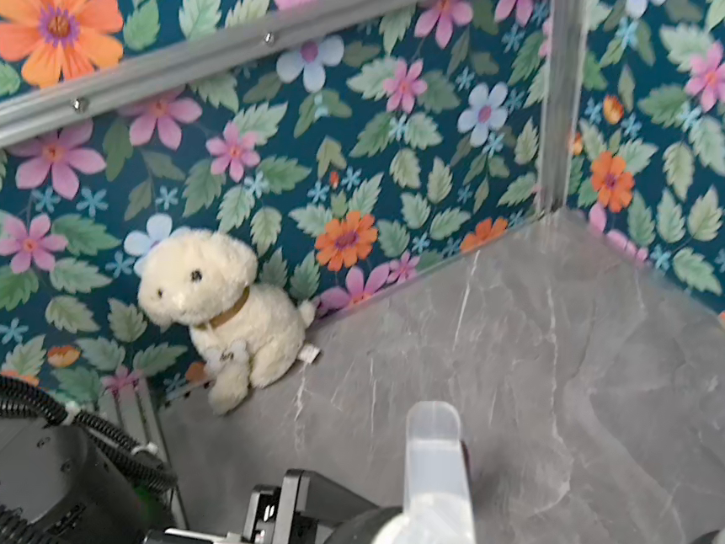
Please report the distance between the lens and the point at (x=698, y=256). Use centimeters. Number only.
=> 77.4
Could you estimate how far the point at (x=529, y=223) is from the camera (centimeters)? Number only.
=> 96.9
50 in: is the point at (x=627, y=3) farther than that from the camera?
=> No.
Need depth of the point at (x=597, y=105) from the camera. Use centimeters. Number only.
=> 85.4
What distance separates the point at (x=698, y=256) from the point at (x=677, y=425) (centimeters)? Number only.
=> 23.4
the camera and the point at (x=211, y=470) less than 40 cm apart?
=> No.
